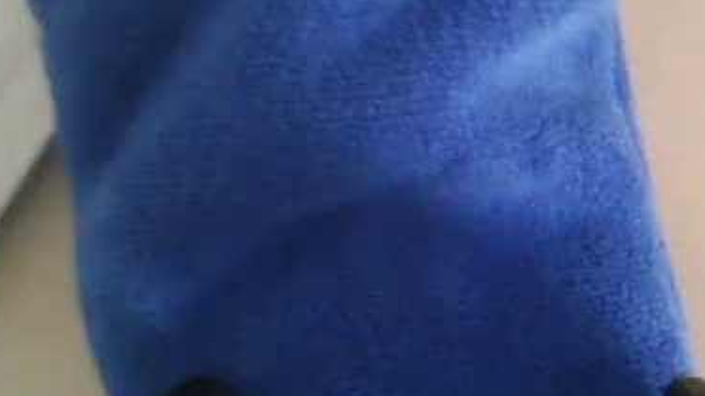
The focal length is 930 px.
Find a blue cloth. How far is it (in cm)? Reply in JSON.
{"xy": [326, 10], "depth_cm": 11.5}
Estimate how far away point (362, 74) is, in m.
0.115
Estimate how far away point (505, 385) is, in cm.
11.6
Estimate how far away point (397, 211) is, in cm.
11.7
